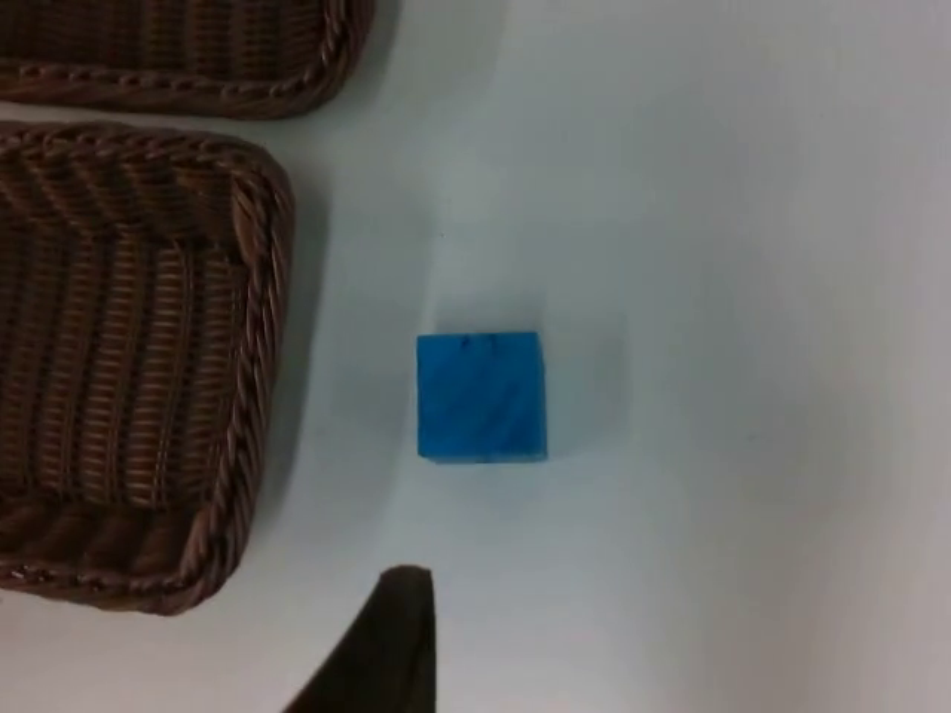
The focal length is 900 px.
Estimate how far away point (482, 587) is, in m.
0.393
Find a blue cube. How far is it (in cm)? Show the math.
Location: (480, 382)
Opposite edges: (482, 334), (482, 461)
Size in pixels = 461 - 334 = 127 px
Actual size: about 5.1 cm
Depth = focal length * actual size / size in pixels = 900 * 5.1 / 127 = 36.1 cm
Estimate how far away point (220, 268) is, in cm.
42.2
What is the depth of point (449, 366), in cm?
36.2
